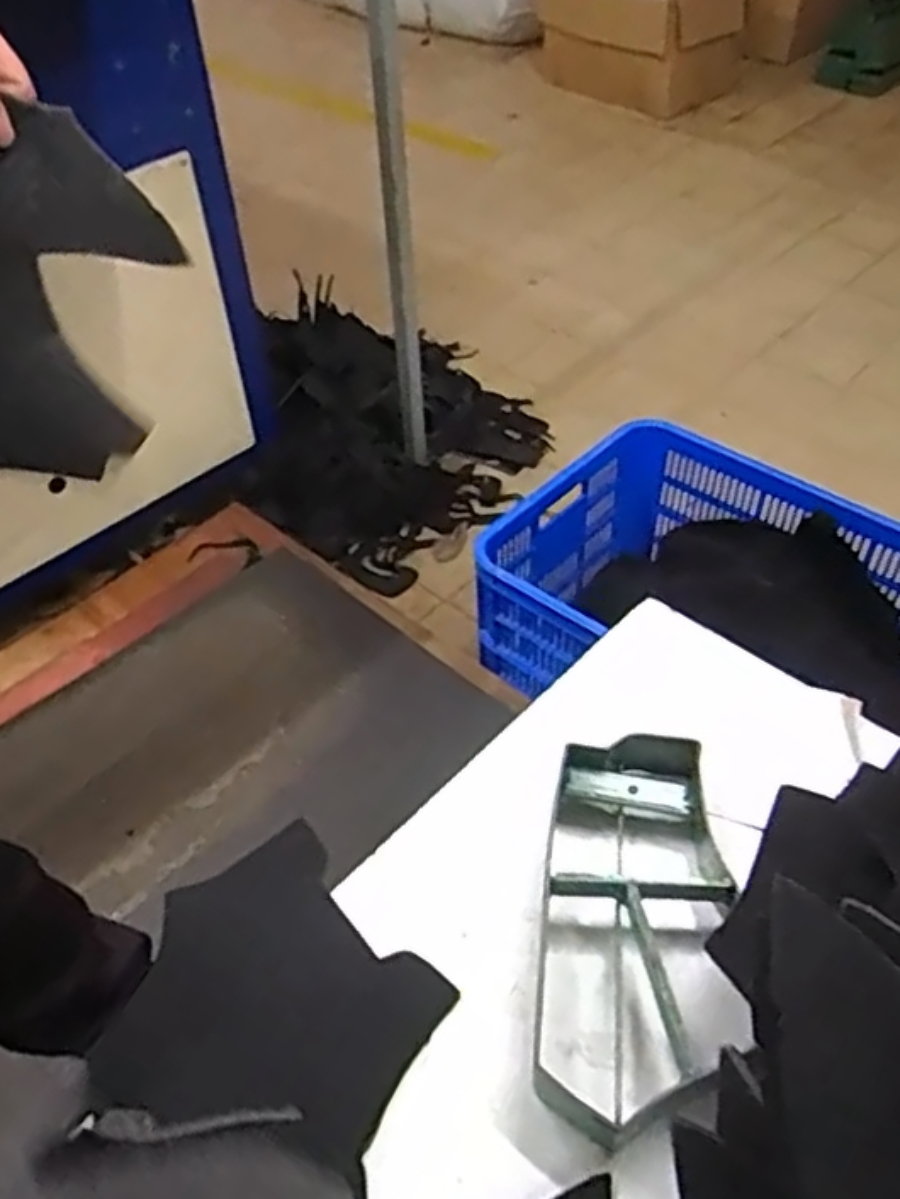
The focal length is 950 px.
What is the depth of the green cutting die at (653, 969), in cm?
40.7
